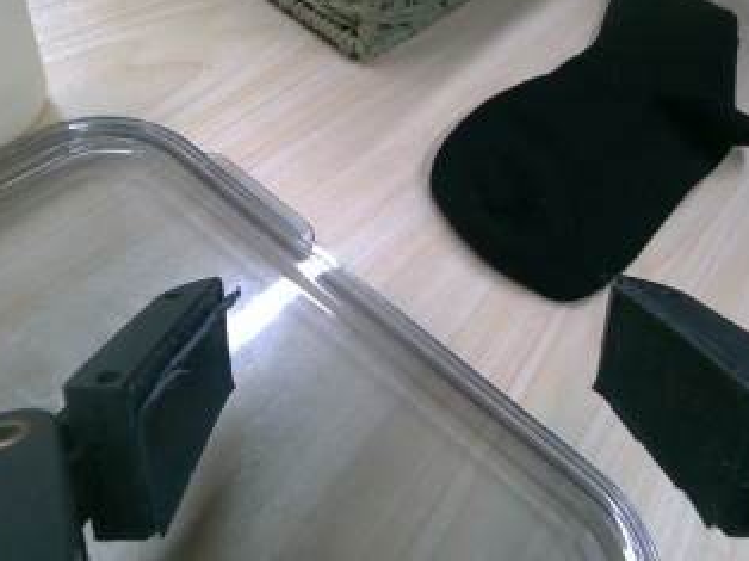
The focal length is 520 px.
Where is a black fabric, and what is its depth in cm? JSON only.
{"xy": [571, 163], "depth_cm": 20.0}
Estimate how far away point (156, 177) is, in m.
0.15
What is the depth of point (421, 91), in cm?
20.5
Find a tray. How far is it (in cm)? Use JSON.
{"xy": [378, 459], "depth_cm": 12.7}
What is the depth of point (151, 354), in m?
0.07
